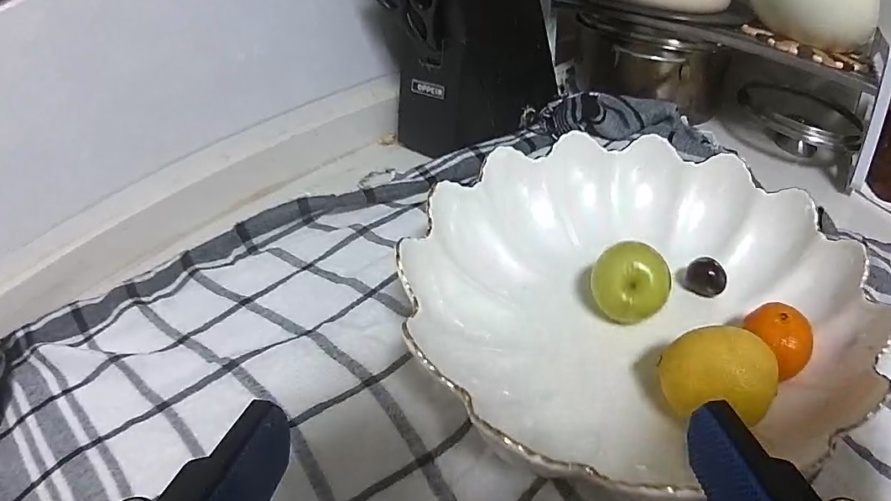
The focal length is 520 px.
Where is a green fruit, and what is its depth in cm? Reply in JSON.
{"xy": [631, 276], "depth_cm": 28.5}
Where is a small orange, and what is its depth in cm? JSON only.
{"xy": [776, 321], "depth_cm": 25.7}
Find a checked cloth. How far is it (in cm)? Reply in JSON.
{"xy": [91, 404], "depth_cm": 25.9}
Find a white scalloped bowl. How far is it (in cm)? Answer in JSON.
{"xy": [557, 382], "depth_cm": 27.9}
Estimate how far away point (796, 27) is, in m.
0.431
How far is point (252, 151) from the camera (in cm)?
42.5
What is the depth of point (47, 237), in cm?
31.1
